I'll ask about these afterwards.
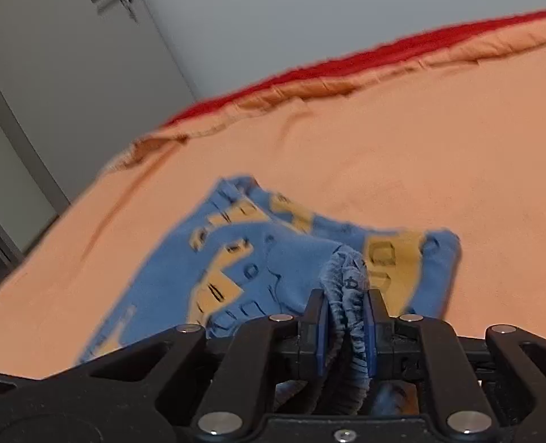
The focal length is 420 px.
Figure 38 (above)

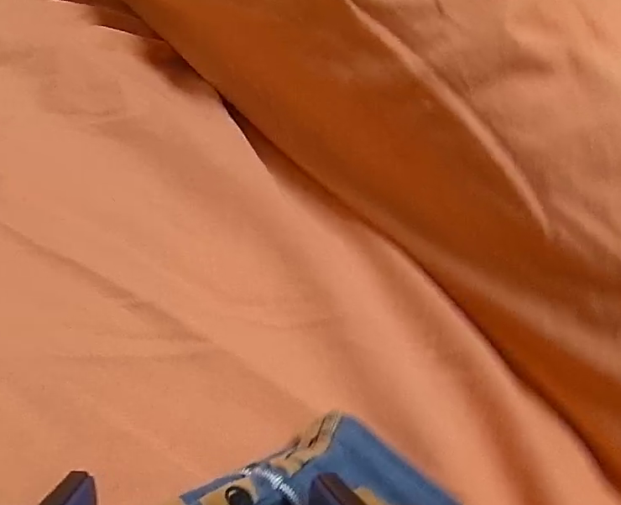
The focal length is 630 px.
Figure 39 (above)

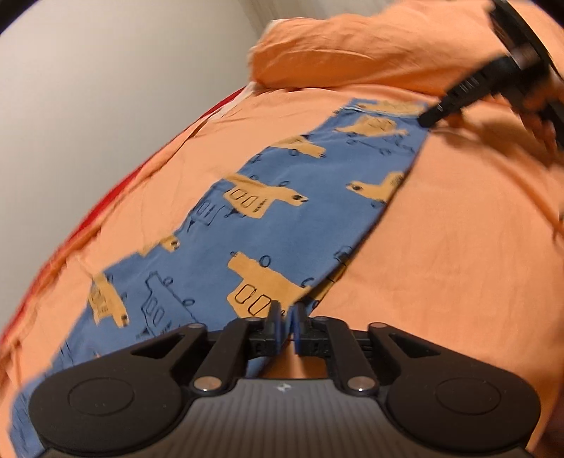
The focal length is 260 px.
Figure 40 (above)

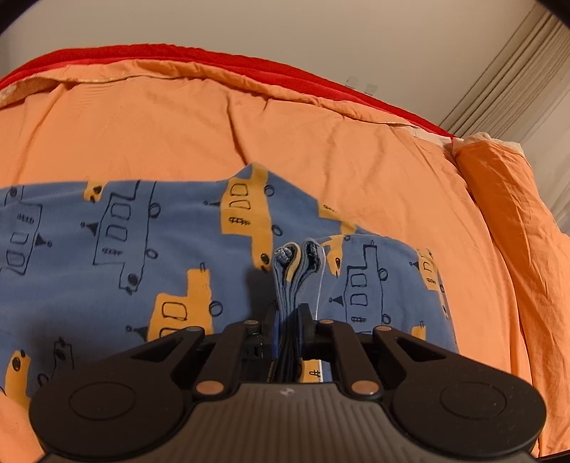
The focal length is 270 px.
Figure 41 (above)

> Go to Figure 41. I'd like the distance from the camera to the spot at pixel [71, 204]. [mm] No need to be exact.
137
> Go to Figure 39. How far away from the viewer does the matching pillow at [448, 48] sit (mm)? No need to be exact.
239
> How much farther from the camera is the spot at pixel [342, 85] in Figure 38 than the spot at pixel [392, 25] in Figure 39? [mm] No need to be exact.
225
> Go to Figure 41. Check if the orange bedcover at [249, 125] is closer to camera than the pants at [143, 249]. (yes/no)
No
